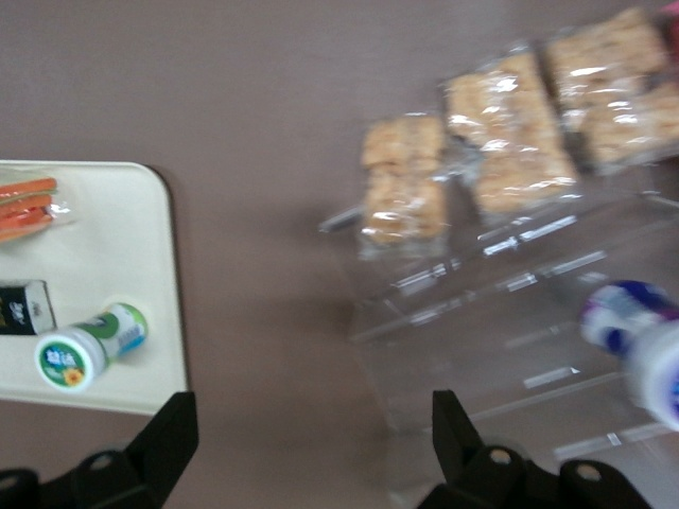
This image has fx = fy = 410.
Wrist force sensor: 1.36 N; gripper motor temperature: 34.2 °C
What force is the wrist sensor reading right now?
1.36 N
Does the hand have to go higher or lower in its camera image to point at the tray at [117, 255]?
Up
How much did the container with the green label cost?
The photo can't tell me that.
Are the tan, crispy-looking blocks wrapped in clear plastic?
Yes, they are in clear plastic wrapping.
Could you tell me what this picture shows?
A robot's black gripper fingers reach over a brownish-grey surface with a white tray of packaged items on the left, and wrapped tan snack-like blocks, a clear plastic tray and a white and blue-purple container on the right.
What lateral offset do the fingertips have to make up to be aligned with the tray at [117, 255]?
Left: 22.0 cm
